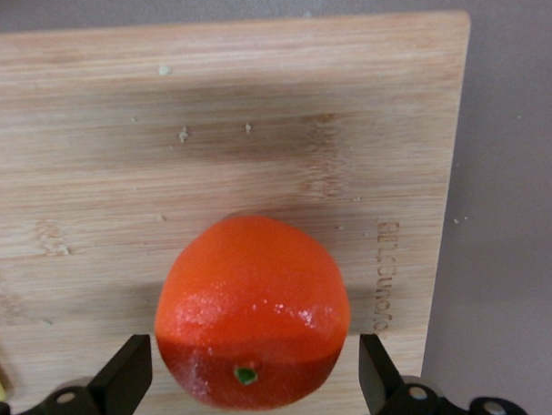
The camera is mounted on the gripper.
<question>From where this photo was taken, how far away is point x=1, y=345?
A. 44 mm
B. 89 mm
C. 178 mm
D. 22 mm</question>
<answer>C.</answer>
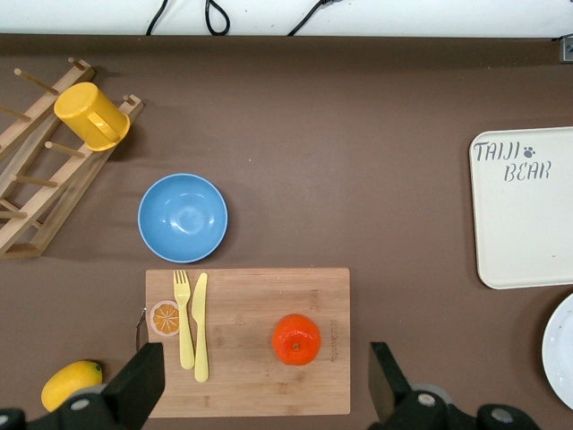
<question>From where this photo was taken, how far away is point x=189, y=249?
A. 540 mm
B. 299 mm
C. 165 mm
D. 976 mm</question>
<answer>A.</answer>
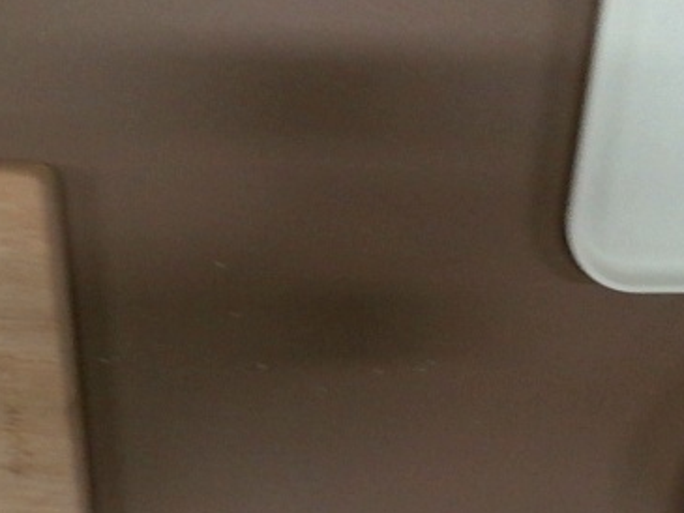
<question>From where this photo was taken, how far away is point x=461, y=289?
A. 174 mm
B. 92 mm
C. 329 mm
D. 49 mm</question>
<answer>C.</answer>
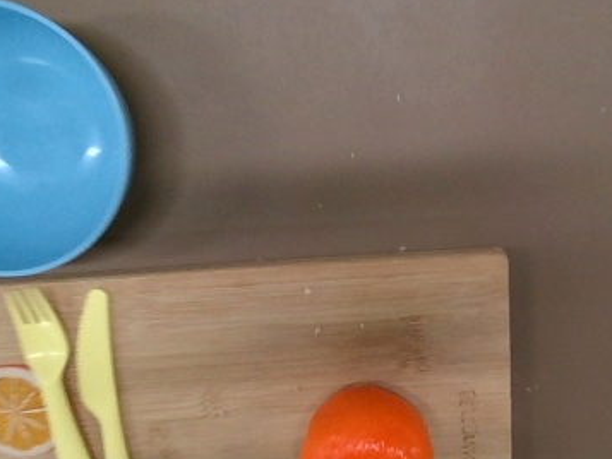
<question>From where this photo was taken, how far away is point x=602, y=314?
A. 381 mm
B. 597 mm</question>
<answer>A.</answer>
